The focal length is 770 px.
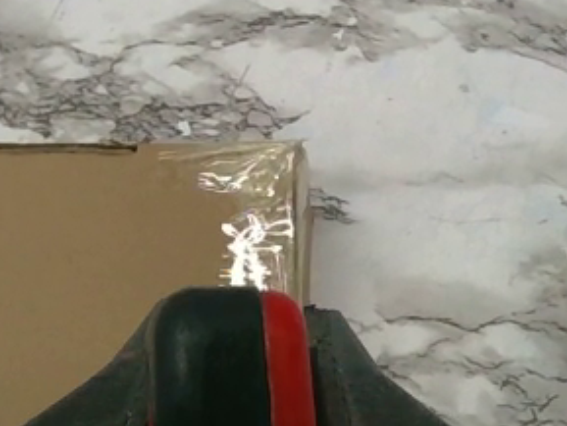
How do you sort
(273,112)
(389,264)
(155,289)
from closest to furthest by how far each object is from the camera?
(155,289) < (389,264) < (273,112)

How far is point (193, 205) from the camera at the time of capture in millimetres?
278

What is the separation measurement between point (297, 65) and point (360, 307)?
4.79 inches

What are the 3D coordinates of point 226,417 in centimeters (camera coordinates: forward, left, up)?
(9.0, 0.7, -2.4)

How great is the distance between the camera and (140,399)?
97mm

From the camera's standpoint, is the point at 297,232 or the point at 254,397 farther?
the point at 297,232

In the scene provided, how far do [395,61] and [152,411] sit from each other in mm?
294

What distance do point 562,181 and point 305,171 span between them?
0.380 ft

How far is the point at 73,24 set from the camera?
395 millimetres

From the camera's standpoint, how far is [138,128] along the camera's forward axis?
36.7 centimetres

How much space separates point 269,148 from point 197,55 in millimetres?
115

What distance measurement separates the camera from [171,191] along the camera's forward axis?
11.06 inches

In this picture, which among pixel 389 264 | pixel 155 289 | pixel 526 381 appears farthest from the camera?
pixel 389 264

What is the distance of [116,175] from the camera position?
287 millimetres

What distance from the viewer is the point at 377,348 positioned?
312 millimetres

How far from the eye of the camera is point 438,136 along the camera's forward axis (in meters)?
0.343

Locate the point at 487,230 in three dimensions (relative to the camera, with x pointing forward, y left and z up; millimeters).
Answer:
(324, -86, -8)

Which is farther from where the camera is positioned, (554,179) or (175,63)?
(175,63)

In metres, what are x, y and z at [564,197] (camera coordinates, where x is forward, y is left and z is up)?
(0.325, -0.119, 0.007)

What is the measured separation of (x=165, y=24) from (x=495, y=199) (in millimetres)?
183

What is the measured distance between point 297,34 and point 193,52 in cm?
5.2

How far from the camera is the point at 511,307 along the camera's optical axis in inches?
12.22

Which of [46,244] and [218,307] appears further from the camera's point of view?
[46,244]
